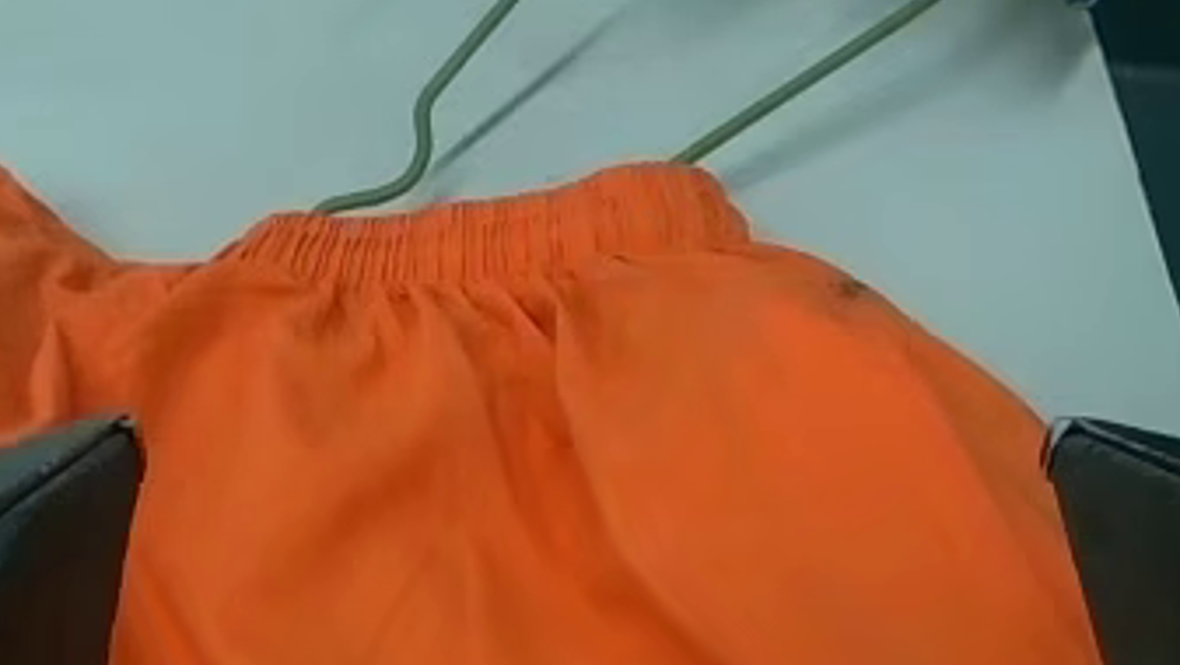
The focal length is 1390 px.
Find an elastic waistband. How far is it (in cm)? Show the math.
Position in the image: (642, 208)
Edges: (269, 265), (727, 200)
Size in pixels = sqrt((727 - 269)^2 + (265 - 200)^2) = 463 px
Physical size ≈ 10.8 cm
Distance = focal length * physical size / size in pixels = 1390 * 10.8 / 463 = 32.4 cm
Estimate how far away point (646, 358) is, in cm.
29.1
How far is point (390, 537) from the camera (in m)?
0.276
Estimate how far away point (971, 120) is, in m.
0.343
